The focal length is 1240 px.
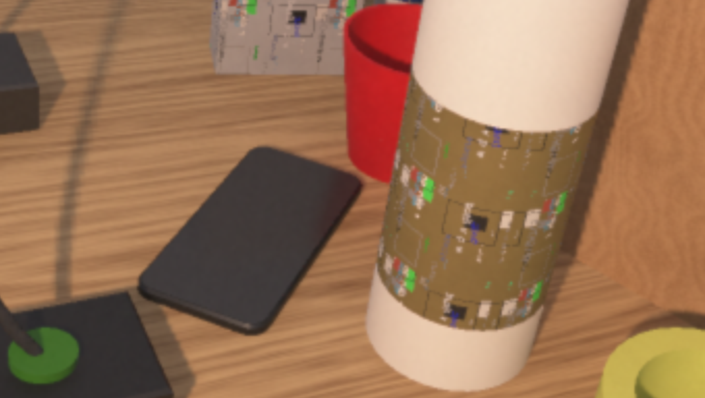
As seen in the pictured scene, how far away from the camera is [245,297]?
25.30 inches

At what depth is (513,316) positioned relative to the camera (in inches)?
23.52

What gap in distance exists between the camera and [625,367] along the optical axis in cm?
57.7

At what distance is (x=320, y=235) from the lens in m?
0.692

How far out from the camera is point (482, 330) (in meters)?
0.596

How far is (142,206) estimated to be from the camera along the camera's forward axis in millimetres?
706

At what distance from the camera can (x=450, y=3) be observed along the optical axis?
0.513 metres

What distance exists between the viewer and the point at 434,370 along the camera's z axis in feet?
2.012
